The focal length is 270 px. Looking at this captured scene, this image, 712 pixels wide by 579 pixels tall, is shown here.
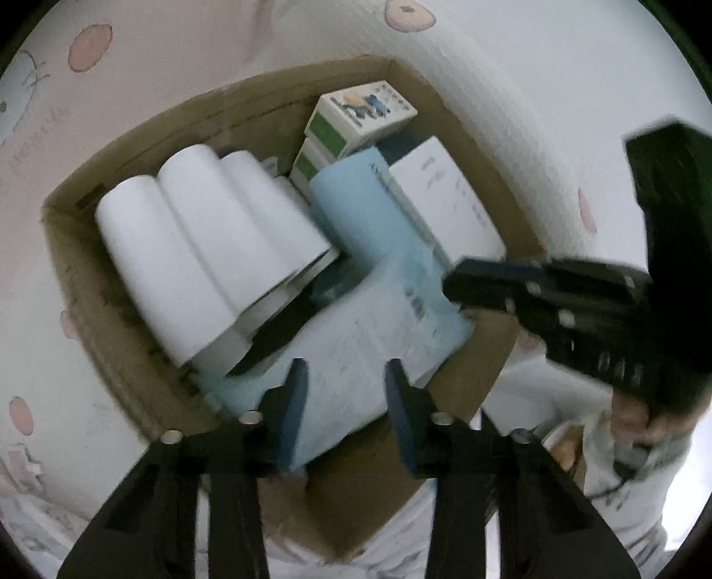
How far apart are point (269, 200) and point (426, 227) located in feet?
0.392

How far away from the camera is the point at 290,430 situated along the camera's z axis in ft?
0.277

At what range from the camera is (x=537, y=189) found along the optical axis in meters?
0.215

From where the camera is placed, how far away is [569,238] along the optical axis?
8.93 inches

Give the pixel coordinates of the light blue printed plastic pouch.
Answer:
(370,339)

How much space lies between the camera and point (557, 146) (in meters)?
0.191

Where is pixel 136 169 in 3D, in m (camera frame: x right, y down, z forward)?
(-0.138, -0.082, 0.118)

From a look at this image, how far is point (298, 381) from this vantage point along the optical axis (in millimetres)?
104

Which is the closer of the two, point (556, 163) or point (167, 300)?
point (167, 300)

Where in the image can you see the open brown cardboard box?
(134, 370)

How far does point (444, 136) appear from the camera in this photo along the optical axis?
0.225 meters

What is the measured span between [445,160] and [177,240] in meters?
0.220

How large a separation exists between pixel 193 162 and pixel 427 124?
0.214 metres

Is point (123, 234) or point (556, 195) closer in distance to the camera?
point (123, 234)

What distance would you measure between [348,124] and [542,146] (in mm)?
196

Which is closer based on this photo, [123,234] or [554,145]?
[123,234]

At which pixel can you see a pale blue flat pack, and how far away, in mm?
[361, 214], 196 mm

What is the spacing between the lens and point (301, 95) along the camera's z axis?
0.571ft

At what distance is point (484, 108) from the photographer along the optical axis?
19.4 centimetres

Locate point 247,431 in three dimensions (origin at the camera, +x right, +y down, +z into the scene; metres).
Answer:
(-0.032, 0.039, 0.070)
